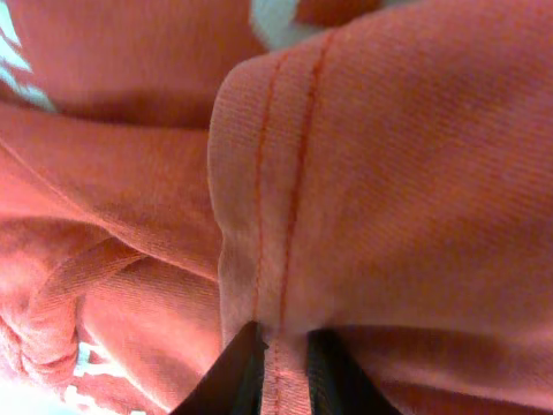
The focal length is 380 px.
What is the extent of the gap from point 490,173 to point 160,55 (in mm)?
85

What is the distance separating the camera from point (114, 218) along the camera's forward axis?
113mm

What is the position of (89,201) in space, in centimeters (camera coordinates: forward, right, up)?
(11.5, -5.7, 0.2)

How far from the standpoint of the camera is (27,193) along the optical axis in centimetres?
12.7

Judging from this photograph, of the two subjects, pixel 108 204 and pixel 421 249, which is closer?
pixel 421 249

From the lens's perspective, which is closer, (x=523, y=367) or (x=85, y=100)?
(x=523, y=367)

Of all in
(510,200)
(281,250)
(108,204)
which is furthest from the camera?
(108,204)

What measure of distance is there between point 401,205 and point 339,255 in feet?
0.059

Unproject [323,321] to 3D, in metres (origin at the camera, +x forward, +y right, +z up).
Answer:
(0.090, 0.011, -0.027)

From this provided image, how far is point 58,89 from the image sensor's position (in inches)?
4.58

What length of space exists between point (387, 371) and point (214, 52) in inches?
3.53

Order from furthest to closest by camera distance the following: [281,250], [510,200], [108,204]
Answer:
[108,204] > [281,250] > [510,200]

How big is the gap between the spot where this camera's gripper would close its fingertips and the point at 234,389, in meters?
0.034

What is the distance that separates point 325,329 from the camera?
87mm

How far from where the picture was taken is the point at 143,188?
0.355 ft

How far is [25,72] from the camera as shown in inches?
4.66

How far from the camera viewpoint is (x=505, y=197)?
0.071 metres

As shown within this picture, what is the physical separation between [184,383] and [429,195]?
0.096 metres

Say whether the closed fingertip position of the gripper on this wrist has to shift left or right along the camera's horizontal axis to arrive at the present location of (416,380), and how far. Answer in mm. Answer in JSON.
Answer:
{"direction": "right", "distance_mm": 31}

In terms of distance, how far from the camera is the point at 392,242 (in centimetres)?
8.1

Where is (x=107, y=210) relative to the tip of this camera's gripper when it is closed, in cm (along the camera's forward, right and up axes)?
(1.8, -5.3, 3.4)

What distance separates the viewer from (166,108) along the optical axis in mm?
105

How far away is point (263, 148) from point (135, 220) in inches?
1.91

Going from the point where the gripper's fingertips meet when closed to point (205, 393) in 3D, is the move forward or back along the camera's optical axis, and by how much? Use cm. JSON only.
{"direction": "back", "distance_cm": 3.5}

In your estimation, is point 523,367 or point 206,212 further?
point 206,212

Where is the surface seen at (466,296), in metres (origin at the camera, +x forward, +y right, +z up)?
(0.078, 0.040, -0.019)
